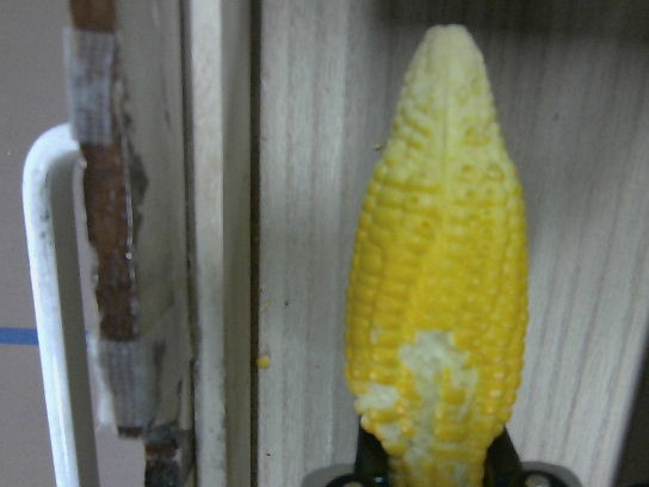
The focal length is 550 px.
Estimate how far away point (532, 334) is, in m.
0.199
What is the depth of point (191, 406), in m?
0.155
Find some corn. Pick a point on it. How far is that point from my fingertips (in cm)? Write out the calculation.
Where the fingertips would meet: at (427, 439), depth ≈ 16.0 cm
Corn: at (436, 321), depth ≈ 11.8 cm
Forward = object depth - fingertip depth = 11.8 - 16.0 = -4.2 cm
Right of the fingertips ≈ -0.2 cm
Down from the fingertips ≈ -4.0 cm
Distance = √(forward² + right² + down²) = √((-4.2)² + (-0.2)² + (-4.0)²) = 5.8 cm
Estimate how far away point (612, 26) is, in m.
0.171
